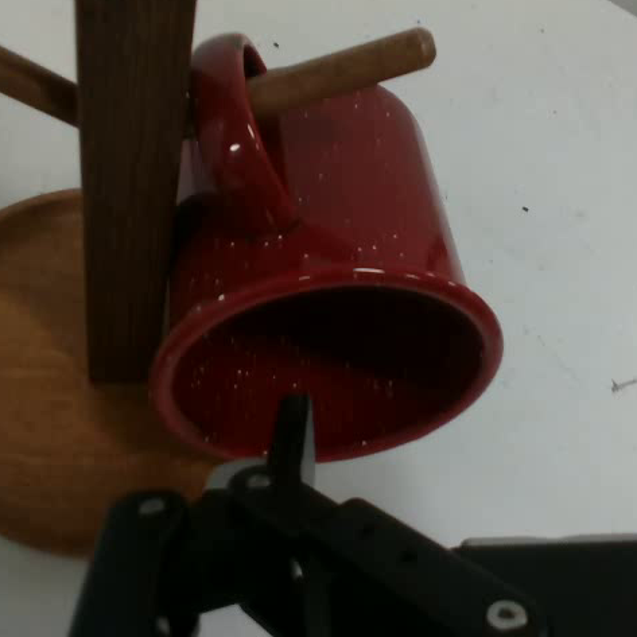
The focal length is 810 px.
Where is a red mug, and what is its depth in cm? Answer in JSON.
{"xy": [318, 279], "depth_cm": 19.4}
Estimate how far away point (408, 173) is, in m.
0.232
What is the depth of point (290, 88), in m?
0.190
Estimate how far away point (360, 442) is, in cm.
26.3
